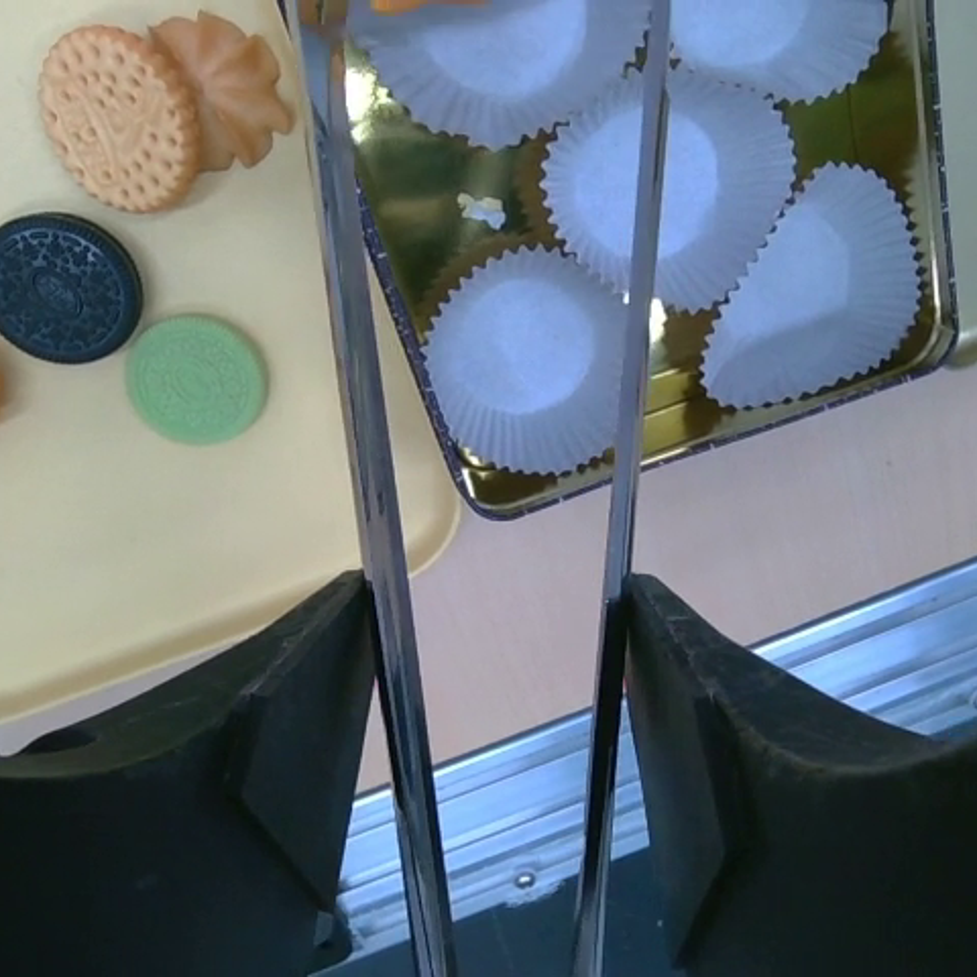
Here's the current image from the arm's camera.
Q: Would a small pan to the left move the pale yellow rectangular tray located at (121, 550) closer to the edge of the picture?
A: no
Q: Which side of the pale yellow rectangular tray located at (121, 550) do I nudge, right or left, so it ends up farther from the middle of the image?
A: right
Q: As a diptych made by cutting this image in two, which panel omits the round green cookie located at (196, 377), left or right?
A: right
